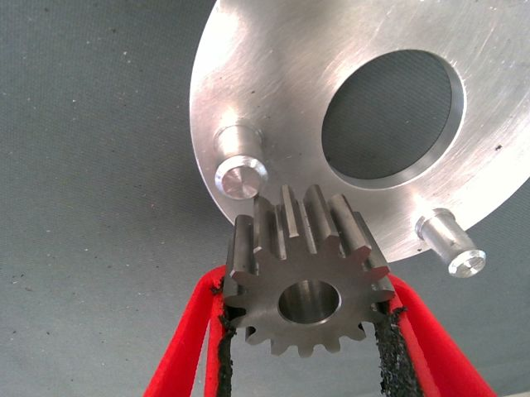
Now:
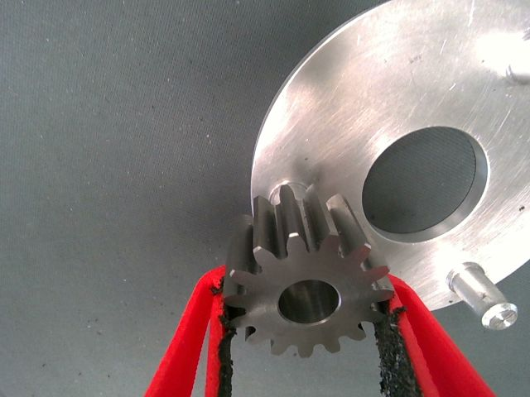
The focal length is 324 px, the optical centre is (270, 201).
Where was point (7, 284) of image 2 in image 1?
out of view
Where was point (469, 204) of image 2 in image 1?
[441, 145]
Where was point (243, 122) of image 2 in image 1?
[174, 47]
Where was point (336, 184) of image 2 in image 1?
[291, 122]
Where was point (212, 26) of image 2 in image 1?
out of view
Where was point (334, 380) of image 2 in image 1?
hidden
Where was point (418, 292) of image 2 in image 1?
[386, 241]
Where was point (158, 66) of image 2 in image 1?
out of view
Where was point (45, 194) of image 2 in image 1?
out of view
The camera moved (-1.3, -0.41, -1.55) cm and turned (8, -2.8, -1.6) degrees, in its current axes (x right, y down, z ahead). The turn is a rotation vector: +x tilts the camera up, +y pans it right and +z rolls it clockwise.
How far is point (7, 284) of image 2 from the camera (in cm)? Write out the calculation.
In image 1: out of view, so can't triangulate
Estimated depth ≈ 14.2 cm
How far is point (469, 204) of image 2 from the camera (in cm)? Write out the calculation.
In image 1: (441, 145)
Lens distortion: small
Corrected for the turn = (441, 145) rotated by (-8, 2.8, 1.6) degrees = (460, 195)
Shift in x = 460 − 469 = -9 px, too small to triangulate
Estimated depth ≈ 13.7 cm
